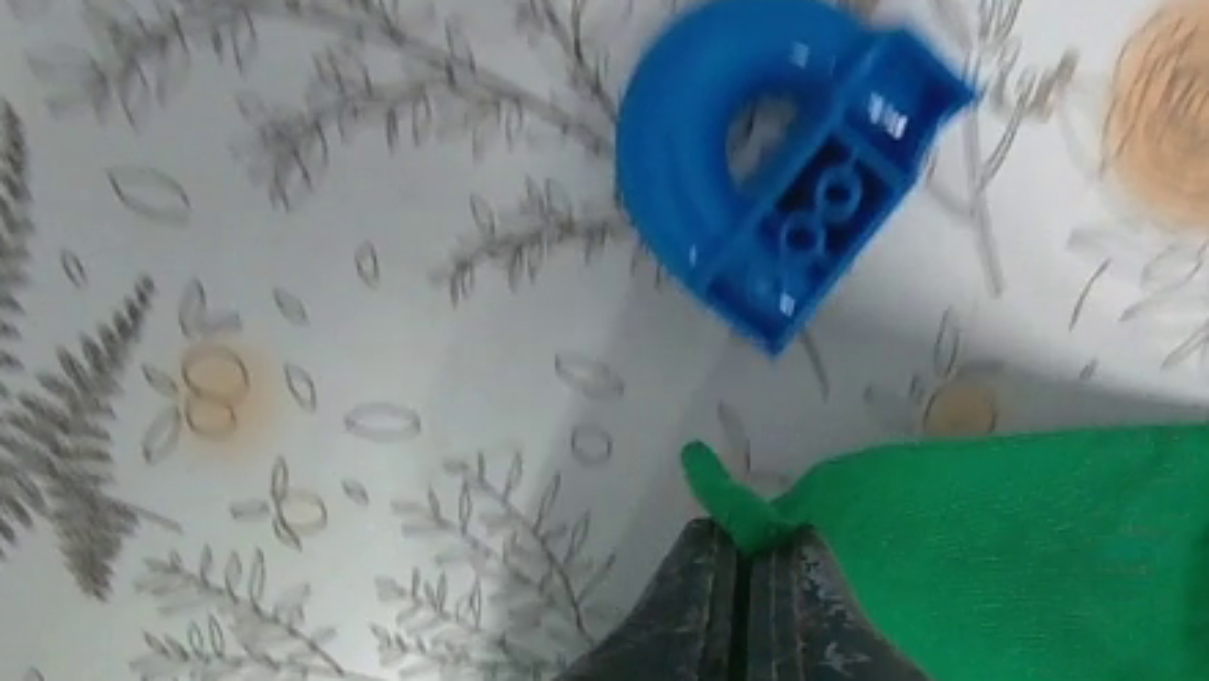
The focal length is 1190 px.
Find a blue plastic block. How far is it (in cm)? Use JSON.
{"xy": [784, 157], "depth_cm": 16.7}
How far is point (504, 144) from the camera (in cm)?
17.3
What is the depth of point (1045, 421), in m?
0.203
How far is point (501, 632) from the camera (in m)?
0.192
